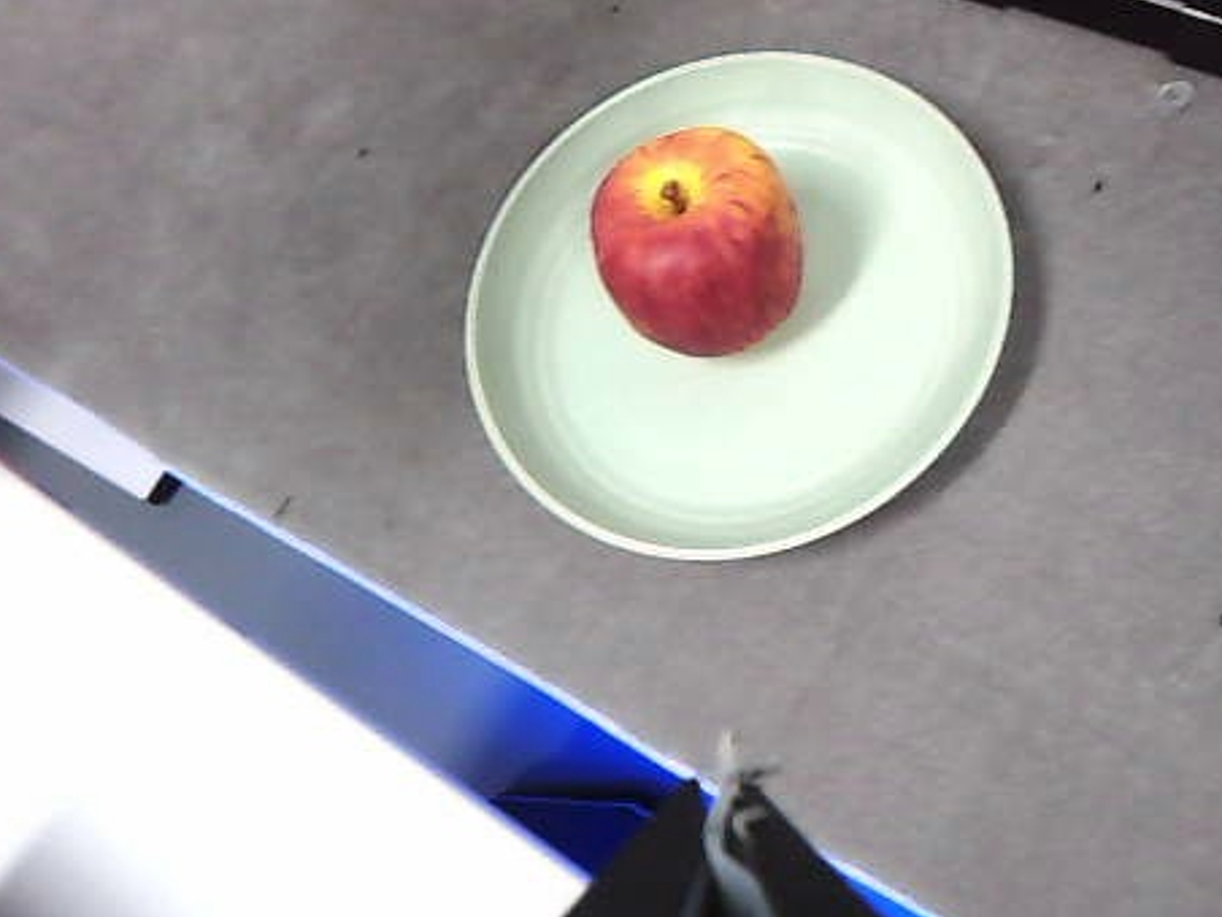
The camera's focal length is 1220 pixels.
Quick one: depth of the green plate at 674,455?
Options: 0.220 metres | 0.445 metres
0.445 metres
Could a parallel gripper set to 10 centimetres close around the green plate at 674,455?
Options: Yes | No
No
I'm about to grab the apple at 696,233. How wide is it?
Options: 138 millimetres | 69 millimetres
69 millimetres
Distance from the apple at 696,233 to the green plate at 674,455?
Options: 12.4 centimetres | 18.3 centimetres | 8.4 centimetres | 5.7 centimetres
8.4 centimetres
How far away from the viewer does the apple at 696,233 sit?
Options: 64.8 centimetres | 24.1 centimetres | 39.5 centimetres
39.5 centimetres
